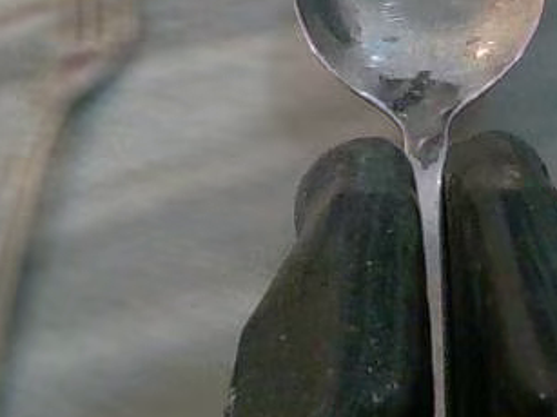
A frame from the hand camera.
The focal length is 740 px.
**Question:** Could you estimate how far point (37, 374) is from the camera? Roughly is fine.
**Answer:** 0.13 meters.

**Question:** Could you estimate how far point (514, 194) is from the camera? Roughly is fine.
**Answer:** 0.08 meters.

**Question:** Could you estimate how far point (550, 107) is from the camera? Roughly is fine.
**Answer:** 0.11 meters.

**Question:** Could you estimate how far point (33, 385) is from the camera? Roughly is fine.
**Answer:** 0.13 meters.

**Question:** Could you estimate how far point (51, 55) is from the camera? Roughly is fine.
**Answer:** 0.18 meters.

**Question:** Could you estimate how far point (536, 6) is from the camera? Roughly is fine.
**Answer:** 0.12 meters.

